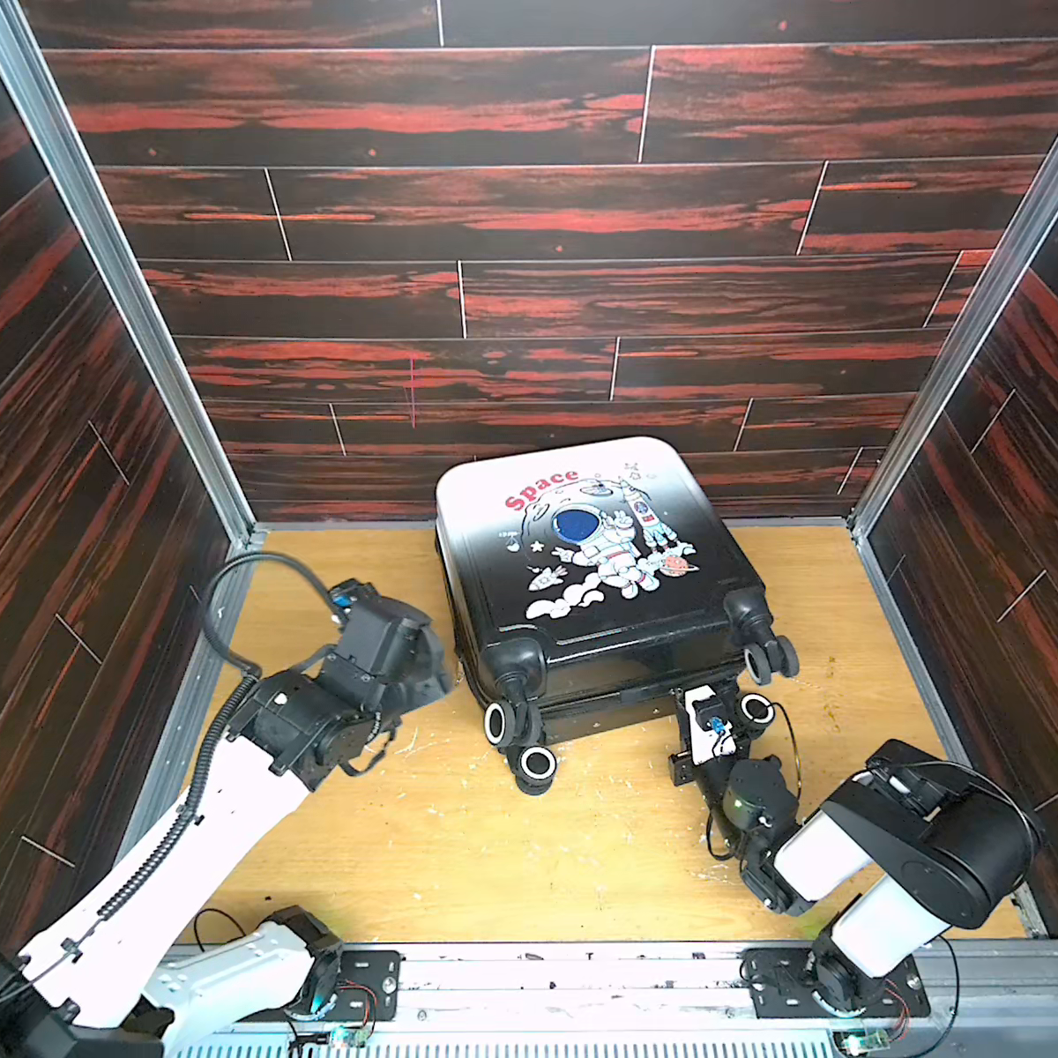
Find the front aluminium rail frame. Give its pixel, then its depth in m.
(456, 1002), 0.747 m
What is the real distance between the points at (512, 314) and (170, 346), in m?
0.518
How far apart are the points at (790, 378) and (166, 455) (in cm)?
98.7
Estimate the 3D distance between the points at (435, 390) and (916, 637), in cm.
91.2
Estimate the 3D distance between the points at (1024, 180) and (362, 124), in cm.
81.2
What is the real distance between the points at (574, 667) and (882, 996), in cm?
47.5
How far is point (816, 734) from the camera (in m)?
0.963
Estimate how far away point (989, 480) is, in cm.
91.9
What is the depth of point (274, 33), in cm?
68.7
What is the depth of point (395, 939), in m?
0.786
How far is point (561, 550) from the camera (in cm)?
87.6
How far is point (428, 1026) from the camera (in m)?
0.731
